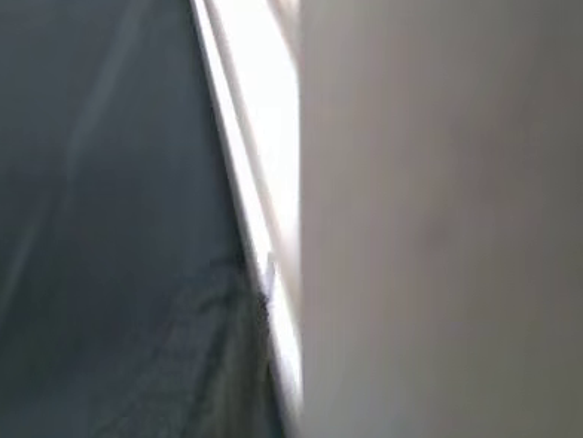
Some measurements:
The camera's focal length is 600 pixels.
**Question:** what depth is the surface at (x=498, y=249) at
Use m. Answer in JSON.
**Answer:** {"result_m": 0.051}

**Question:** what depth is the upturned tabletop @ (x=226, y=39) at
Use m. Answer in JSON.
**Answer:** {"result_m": 0.306}

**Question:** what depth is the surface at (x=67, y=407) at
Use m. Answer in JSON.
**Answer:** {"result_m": 0.181}

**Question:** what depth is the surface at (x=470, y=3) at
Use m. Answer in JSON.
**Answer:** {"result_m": 0.045}

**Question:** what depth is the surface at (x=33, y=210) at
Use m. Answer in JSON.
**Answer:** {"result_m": 0.239}

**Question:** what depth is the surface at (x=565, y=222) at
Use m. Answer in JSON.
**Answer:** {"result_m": 0.048}

